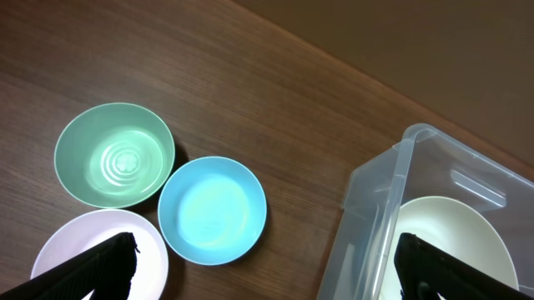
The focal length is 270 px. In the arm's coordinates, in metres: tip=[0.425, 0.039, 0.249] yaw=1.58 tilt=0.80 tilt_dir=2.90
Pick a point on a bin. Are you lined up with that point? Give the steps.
Bin: at (392, 192)
Spot straight below the gripper: (215, 240)
Gap right in the image ≈ 0.164 m
Gap up in the image ≈ 0.048 m
Image right, in the arm's axes = (cos(yaw), sin(yaw)) = (cos(1.58), sin(1.58)) = (-0.009, 1.000)
Image up, in the arm's axes = (-sin(yaw), cos(yaw)) = (-1.000, -0.009)
Move = gap right * image right + gap up * image up = 0.164 * (-0.009, 1.000) + 0.048 * (-1.000, -0.009) = (-0.049, 0.164) m
New position = tip + move = (0.425, 0.039) + (-0.049, 0.164) = (0.376, 0.203) m
Distance to move = sqrt((-0.049)^2 + 0.164^2) = 0.171 m
Lined up (within 0.02 m)? 0.171 >= 0.02, so no
